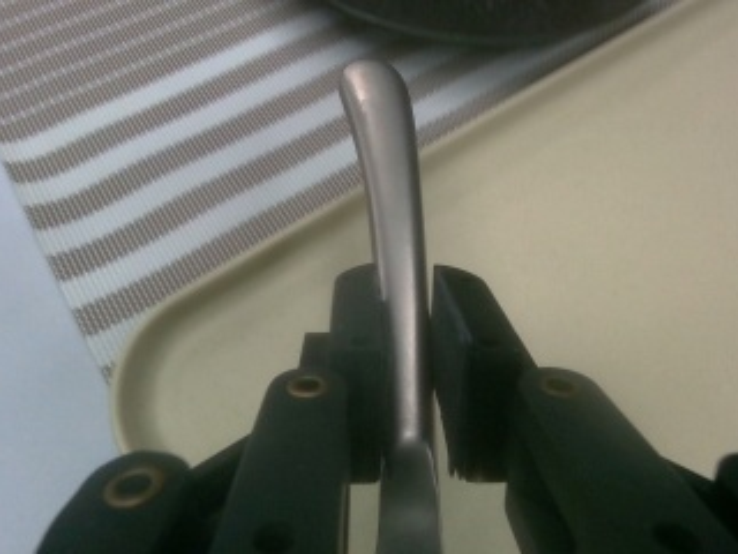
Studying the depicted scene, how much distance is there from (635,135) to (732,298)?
74 millimetres

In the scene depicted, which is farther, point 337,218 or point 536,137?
point 536,137

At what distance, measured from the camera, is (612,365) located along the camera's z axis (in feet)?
0.561

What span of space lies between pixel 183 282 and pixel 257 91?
87mm

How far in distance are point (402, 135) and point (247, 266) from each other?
8.1 cm

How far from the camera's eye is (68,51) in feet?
0.679

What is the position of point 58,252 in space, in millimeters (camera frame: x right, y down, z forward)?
(-110, -9, 173)

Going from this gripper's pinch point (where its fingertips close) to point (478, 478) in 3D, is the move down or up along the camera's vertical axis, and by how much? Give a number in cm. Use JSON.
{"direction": "down", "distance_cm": 2.5}

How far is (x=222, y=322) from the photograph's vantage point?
0.165m

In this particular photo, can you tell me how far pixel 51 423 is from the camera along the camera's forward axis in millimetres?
153

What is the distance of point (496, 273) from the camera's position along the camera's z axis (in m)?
0.179

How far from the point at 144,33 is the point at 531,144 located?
0.559 ft

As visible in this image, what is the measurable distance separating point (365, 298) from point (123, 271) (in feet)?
0.387

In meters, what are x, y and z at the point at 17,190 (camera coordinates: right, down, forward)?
(-0.130, -0.032, 0.180)

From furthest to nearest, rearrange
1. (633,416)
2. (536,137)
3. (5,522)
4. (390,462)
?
(536,137) → (633,416) → (5,522) → (390,462)

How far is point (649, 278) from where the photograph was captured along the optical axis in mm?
184

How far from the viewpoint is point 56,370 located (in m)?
0.159

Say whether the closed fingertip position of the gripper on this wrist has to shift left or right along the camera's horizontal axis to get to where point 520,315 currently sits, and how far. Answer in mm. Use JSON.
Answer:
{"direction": "right", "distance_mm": 45}

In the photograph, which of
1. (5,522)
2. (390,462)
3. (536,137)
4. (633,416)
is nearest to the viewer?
(390,462)

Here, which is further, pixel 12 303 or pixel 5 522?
pixel 12 303

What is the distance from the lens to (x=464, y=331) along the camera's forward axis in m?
0.081

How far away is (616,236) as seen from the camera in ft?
0.619

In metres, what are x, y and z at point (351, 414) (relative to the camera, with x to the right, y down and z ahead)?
(-0.003, 0.021, 0.078)

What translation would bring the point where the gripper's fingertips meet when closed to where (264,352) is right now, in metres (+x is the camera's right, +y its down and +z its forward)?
(-0.041, 0.017, 0.050)

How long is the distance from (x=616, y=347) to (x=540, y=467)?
0.417ft

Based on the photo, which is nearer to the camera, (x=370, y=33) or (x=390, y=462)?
(x=390, y=462)

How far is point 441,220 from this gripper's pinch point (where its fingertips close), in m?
0.079
